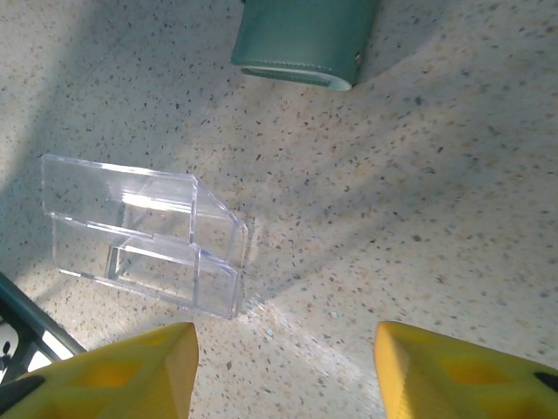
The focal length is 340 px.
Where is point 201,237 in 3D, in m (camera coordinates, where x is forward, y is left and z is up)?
(0.224, 0.051, -0.016)

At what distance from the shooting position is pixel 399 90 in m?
0.188

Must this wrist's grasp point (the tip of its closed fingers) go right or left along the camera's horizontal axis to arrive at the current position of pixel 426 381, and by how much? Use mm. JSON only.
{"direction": "right", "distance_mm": 25}

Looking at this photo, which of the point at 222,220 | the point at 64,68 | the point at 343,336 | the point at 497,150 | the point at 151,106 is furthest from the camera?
the point at 64,68

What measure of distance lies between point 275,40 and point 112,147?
0.145 m

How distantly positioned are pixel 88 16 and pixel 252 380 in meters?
0.297

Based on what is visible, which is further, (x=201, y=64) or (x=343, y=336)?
(x=201, y=64)

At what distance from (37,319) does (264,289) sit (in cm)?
20.0

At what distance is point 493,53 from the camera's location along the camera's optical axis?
174 millimetres

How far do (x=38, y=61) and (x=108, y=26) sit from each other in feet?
0.250

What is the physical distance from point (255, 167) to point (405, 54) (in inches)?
4.21

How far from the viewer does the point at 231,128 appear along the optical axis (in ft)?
0.727

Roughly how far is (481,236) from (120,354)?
6.70 inches

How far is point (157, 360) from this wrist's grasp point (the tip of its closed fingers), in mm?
36

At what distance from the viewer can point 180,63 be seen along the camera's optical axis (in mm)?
237

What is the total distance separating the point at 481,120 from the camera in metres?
0.174

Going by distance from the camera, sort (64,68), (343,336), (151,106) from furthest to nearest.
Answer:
(64,68)
(151,106)
(343,336)

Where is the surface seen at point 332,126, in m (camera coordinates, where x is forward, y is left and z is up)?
(0.200, -0.031, 0.051)

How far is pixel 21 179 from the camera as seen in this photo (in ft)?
0.931

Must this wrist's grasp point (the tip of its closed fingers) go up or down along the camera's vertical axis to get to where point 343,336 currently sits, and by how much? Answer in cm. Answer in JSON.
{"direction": "down", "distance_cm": 3.5}

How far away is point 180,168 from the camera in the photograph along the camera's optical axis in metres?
0.233

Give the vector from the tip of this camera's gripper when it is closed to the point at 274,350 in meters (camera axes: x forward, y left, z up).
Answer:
(0.112, 0.005, -0.048)

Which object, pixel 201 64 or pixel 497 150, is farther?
pixel 201 64

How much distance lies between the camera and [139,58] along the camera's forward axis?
24.9 centimetres

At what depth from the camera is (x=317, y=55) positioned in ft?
0.597

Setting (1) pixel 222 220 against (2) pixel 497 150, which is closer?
(2) pixel 497 150

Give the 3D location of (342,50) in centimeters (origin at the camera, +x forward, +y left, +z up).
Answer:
(18.0, -3.3, 8.6)
